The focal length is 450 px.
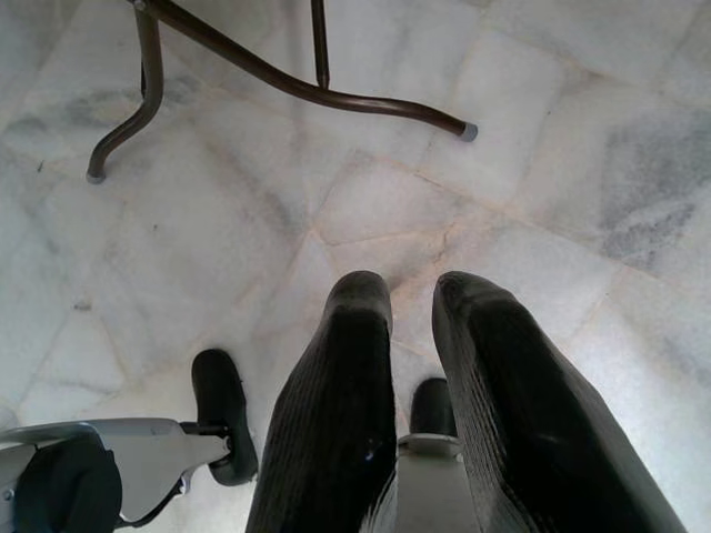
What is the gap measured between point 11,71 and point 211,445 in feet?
2.772

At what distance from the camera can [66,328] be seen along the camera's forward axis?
744 mm

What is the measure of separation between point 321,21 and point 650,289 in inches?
22.83

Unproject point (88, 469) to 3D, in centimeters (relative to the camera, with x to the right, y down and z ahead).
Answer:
(-19.3, 14.7, 32.2)

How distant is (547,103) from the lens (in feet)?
2.215

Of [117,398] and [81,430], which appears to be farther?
[117,398]

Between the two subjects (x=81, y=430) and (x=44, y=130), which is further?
(x=44, y=130)

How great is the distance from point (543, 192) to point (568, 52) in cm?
22.7

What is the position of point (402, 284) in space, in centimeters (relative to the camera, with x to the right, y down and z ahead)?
(6.8, 3.1, 66.4)

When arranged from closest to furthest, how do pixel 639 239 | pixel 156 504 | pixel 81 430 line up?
pixel 81 430
pixel 156 504
pixel 639 239

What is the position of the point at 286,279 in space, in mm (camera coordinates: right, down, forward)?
(-109, 24, 693)

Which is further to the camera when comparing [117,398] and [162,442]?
[117,398]

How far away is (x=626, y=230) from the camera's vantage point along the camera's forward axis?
2.067 feet

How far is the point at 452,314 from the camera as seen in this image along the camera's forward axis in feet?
0.269

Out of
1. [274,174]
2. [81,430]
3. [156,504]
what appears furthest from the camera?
[274,174]

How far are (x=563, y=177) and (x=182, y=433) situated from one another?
602 mm

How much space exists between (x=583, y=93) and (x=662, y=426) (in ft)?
1.577

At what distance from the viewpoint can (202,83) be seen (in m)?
0.772

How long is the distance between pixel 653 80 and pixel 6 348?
1117mm

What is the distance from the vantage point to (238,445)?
629 millimetres

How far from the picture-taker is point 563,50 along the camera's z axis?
68.6 cm

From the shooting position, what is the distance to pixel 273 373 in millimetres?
672

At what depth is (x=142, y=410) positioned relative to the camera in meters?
0.697
